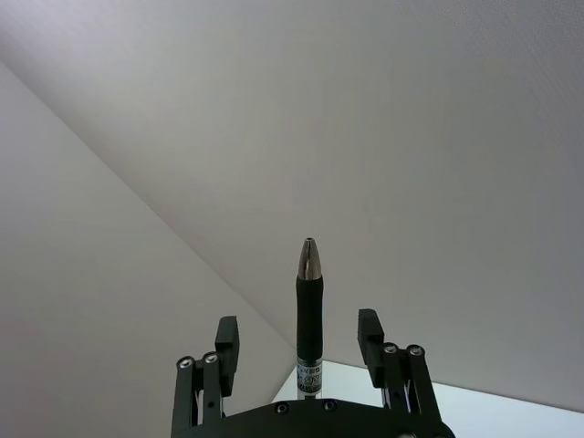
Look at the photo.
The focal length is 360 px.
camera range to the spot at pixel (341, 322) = 63.3 cm.
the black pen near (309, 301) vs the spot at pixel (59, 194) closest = The black pen near (309, 301).
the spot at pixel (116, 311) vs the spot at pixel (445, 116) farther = The spot at pixel (116, 311).
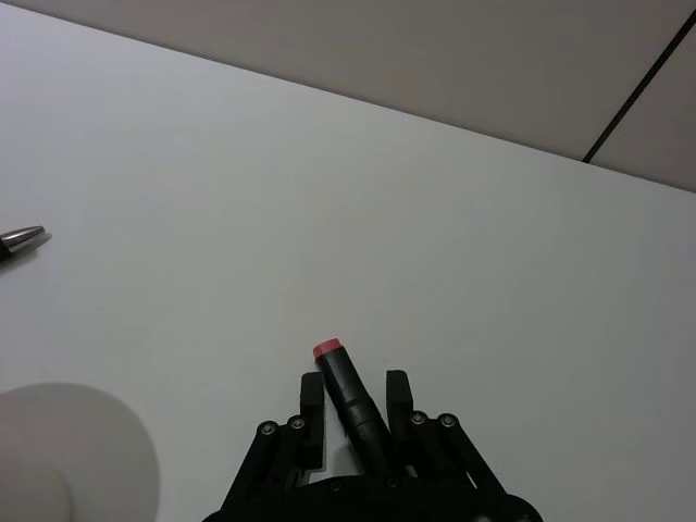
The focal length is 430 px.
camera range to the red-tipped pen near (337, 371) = 16.7 cm.
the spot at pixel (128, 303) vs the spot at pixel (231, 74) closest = The spot at pixel (128, 303).
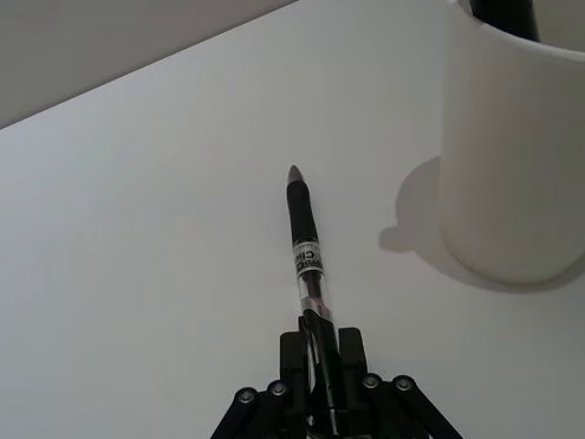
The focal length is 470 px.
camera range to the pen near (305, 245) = 22.4 cm.
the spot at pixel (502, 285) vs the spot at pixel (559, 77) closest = The spot at pixel (559, 77).
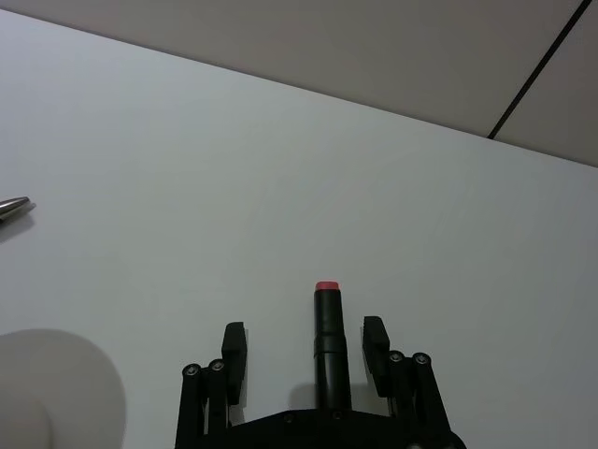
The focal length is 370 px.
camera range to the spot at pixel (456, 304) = 21.9 cm.
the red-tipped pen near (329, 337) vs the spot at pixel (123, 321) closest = The red-tipped pen near (329, 337).
